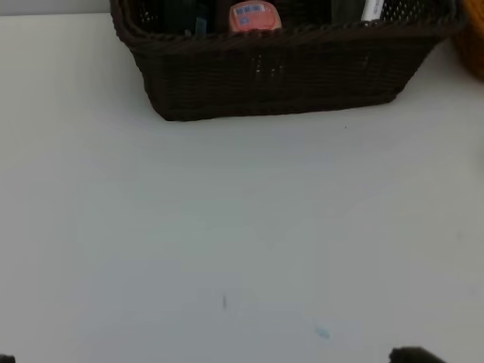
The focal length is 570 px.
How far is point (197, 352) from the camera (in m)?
0.283
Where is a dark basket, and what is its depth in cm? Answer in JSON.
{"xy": [275, 75], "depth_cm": 35.1}
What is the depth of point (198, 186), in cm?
35.0
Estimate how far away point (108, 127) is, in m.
0.379
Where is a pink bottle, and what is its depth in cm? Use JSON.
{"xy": [255, 17], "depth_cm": 37.9}
